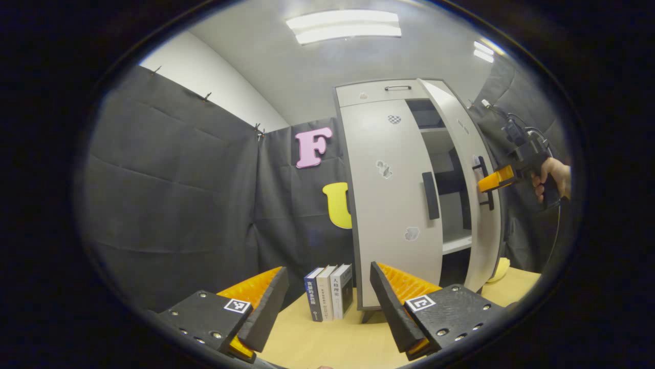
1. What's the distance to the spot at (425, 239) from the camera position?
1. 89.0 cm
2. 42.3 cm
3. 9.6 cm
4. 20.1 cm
2. 42.3 cm
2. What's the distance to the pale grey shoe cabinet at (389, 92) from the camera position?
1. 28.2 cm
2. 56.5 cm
2. 56.5 cm
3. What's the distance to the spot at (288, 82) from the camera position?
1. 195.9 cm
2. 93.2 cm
1. 195.9 cm
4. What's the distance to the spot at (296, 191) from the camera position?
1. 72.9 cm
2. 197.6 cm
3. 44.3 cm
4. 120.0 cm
4. 120.0 cm
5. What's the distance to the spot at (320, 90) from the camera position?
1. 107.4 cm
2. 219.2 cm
2. 219.2 cm
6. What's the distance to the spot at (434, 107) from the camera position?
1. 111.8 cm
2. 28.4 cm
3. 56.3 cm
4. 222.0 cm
3. 56.3 cm
